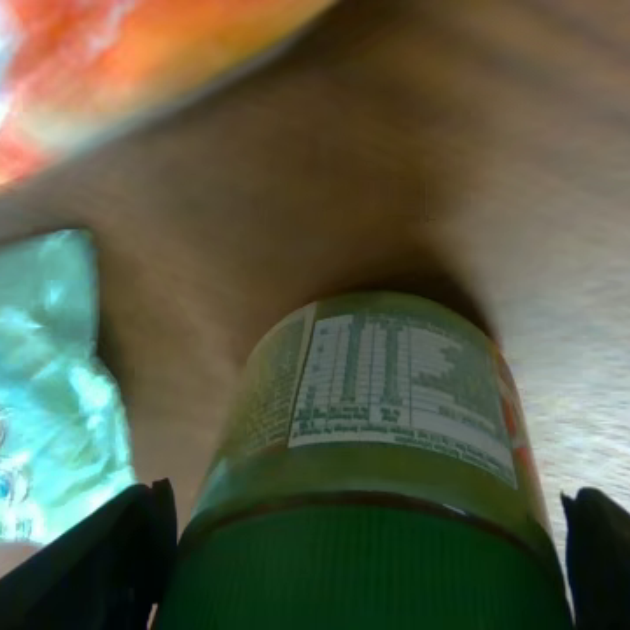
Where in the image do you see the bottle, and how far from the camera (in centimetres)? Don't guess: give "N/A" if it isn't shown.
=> 377,436, 8.3 cm
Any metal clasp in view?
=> no
